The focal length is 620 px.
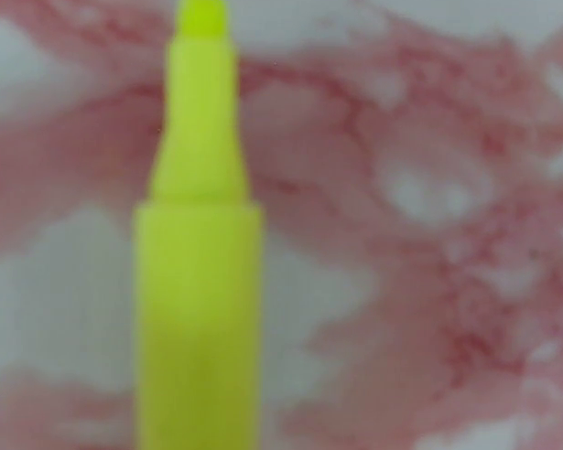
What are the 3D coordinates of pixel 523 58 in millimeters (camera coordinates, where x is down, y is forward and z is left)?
(-47, 161, -71)

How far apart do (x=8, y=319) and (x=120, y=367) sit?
2.4 centimetres

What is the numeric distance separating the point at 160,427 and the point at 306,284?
66mm

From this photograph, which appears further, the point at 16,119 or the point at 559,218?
the point at 559,218

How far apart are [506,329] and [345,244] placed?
0.055 metres

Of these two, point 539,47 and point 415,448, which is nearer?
point 415,448

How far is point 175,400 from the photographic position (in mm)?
70

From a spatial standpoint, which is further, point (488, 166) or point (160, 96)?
point (488, 166)

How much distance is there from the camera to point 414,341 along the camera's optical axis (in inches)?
5.62

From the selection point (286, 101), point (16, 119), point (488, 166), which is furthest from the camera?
point (488, 166)

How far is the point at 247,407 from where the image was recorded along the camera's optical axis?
7.3 cm

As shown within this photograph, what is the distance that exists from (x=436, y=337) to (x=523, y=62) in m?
0.081

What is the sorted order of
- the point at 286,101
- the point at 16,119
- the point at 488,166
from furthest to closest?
the point at 488,166 > the point at 286,101 > the point at 16,119

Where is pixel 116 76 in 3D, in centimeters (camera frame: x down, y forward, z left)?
(-3.0, 11.9, 3.3)

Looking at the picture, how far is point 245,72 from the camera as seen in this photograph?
129mm

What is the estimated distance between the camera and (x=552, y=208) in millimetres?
162

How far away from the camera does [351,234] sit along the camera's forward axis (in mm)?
137

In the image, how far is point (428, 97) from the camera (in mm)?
147

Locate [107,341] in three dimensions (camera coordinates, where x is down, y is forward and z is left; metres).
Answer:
(0.023, 0.117, 0.034)

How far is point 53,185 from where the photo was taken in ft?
0.374

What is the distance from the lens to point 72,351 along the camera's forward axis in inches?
4.49

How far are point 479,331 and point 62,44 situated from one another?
0.120m
